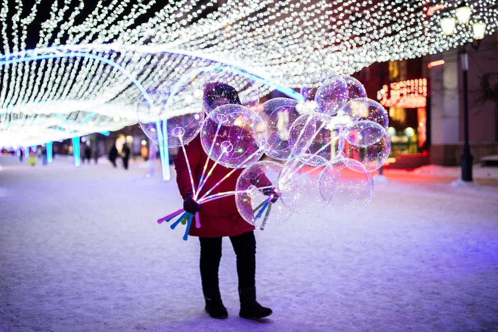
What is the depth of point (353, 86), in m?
4.418
